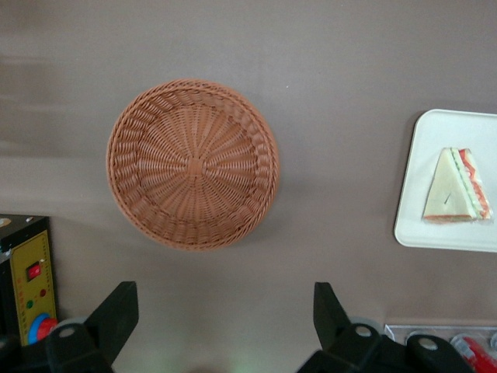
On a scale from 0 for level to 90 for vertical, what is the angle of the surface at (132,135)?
60 degrees

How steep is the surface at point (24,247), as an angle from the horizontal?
88 degrees

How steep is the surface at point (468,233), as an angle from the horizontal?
2 degrees

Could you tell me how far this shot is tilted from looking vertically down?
13 degrees

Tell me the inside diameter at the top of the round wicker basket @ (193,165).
27.2 centimetres

